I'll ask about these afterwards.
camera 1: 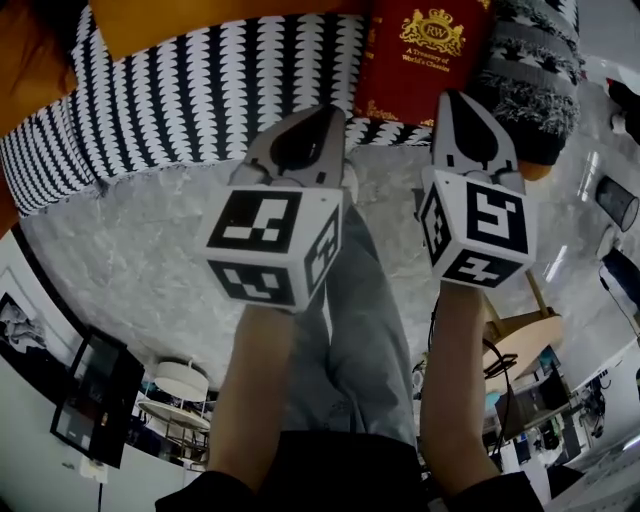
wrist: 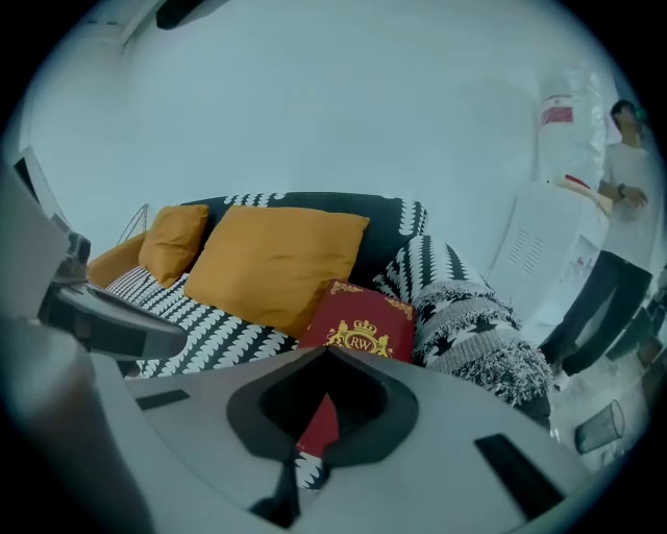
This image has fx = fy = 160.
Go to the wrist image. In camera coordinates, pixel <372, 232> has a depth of 48.1 centimeters.
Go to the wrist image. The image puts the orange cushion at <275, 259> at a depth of 35.5 centimeters.
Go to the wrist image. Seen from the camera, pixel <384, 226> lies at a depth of 47.2 centimeters.
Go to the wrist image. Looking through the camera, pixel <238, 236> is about 40.9 centimeters away.
